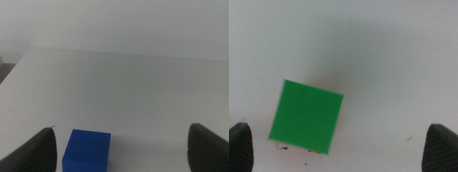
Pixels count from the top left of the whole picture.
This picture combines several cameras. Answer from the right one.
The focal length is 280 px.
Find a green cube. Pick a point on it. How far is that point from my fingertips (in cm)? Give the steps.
Where the fingertips would meet: pixel (334, 149), depth: about 11.9 cm
Green cube: pixel (307, 116), depth: about 20.1 cm
Forward = object depth - fingertip depth = 20.1 - 11.9 = 8.2 cm
Right of the fingertips: about -1.4 cm
Down from the fingertips: about -0.1 cm
Total distance = sqrt(forward^2 + right^2 + down^2) = sqrt(8.2^2 + (-1.4)^2 + (-0.1)^2) = 8.3 cm
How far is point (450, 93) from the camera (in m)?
0.32
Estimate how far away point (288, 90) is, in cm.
20.1
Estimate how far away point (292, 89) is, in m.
0.20
